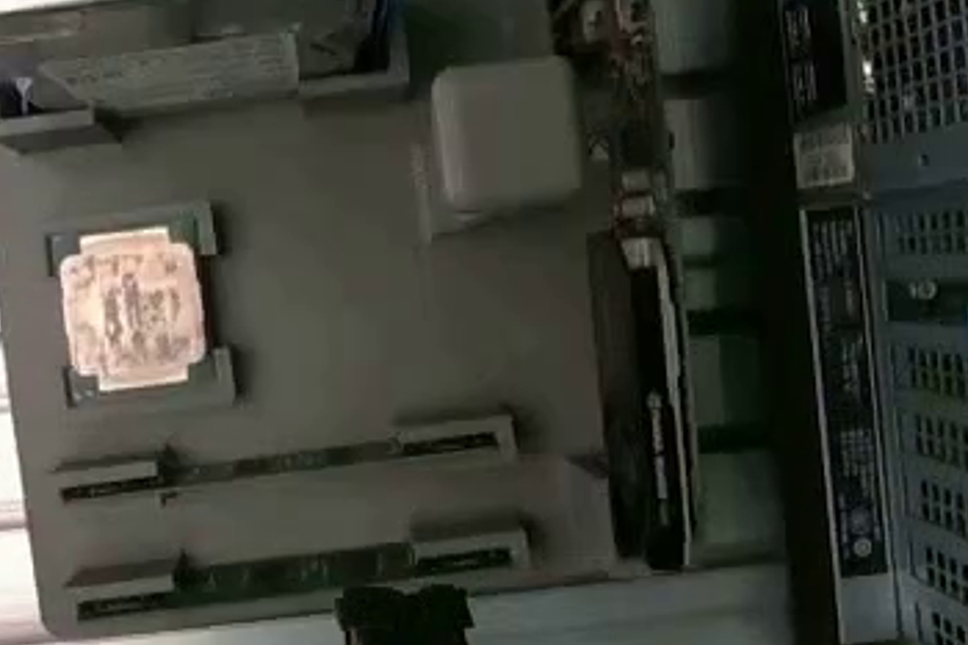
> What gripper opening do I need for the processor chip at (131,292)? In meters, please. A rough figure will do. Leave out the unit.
0.04
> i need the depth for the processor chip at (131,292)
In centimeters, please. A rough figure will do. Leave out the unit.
34
